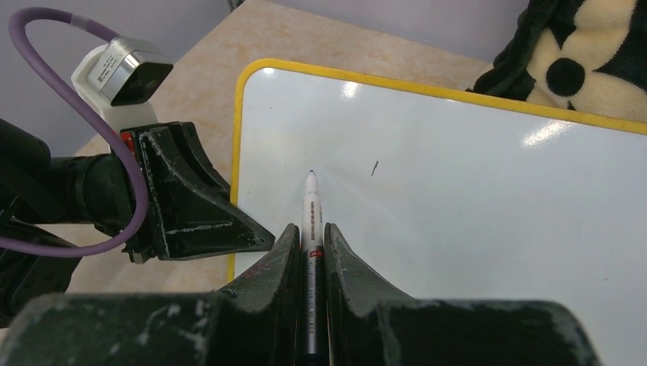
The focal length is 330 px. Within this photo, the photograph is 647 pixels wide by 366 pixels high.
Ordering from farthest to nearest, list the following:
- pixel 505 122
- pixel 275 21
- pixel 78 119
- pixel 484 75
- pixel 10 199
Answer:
pixel 275 21 > pixel 78 119 > pixel 484 75 > pixel 10 199 > pixel 505 122

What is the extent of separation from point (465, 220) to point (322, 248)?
12.8cm

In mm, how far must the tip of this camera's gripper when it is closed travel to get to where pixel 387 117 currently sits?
91

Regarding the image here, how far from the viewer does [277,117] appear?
0.731ft

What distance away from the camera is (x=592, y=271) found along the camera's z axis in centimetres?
19.6

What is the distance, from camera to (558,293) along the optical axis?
0.680 feet

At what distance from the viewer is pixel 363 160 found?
215mm

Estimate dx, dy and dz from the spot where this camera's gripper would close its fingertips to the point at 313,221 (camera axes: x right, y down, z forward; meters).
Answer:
(0.000, -0.005, -0.007)

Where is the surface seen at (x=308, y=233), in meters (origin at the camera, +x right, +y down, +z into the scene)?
(-0.006, 0.019, 0.128)

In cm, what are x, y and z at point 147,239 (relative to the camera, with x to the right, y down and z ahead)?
(-12.7, 4.0, 23.7)

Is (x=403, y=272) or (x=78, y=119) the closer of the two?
(x=403, y=272)

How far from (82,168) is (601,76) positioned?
0.411m

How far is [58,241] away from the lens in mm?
249

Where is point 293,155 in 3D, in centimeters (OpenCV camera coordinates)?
(-2.1, -2.0, 23.0)

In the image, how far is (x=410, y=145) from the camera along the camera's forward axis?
20.2 centimetres

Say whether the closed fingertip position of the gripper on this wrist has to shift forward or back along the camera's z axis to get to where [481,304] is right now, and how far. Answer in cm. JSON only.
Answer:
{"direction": "back", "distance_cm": 11.6}

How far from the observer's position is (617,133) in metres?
0.168

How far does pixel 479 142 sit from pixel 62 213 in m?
0.291

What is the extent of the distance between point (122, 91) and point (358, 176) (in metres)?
0.164

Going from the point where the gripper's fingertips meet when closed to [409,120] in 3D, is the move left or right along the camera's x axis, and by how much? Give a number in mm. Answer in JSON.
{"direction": "right", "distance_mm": 55}

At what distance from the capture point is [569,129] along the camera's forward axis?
0.174 metres

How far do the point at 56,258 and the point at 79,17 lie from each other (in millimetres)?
175

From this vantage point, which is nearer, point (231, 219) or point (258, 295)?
point (258, 295)

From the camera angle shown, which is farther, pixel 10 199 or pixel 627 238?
pixel 10 199

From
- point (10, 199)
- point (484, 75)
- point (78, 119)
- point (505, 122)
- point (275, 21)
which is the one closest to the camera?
point (505, 122)

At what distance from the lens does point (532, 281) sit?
0.209 metres

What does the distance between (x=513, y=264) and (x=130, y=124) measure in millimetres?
278
